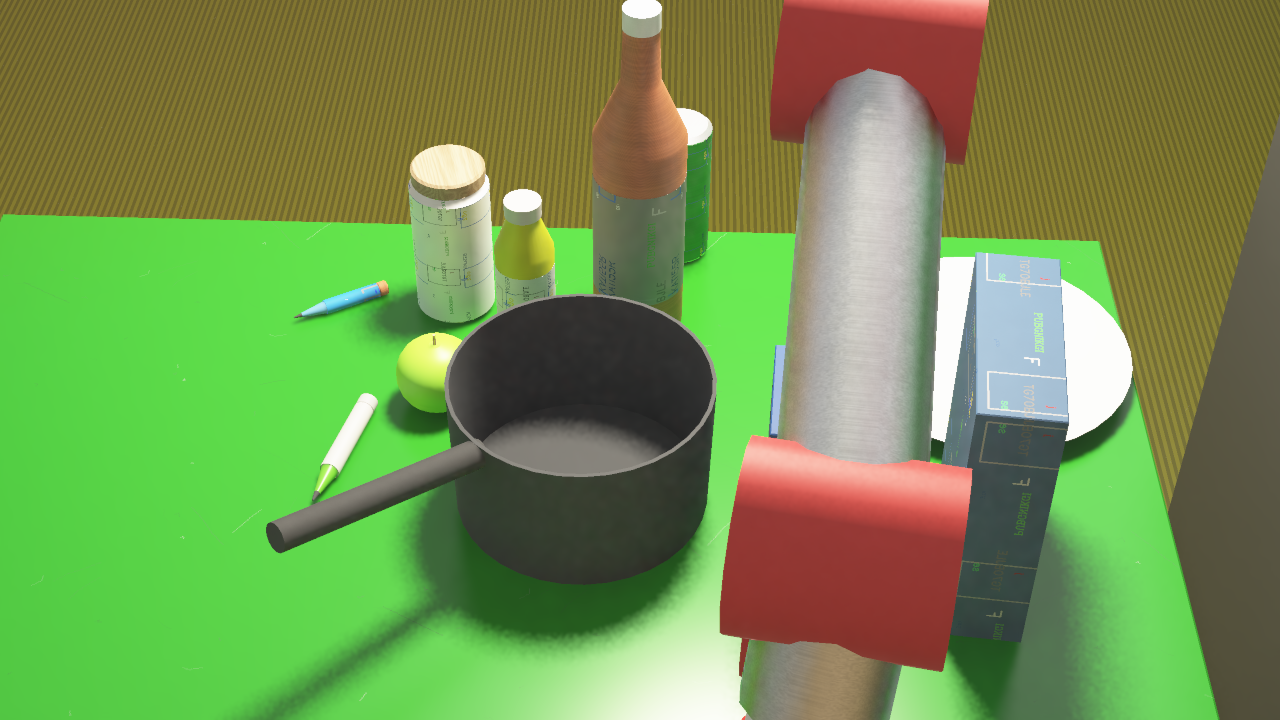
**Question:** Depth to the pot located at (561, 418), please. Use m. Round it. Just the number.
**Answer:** 1.5

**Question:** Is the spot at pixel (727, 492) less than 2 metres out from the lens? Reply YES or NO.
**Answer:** YES

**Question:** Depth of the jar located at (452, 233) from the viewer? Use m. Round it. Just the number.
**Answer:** 1.6

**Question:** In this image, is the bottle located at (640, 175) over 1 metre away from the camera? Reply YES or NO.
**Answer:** YES

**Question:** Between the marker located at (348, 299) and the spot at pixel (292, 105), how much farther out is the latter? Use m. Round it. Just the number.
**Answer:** 1.7

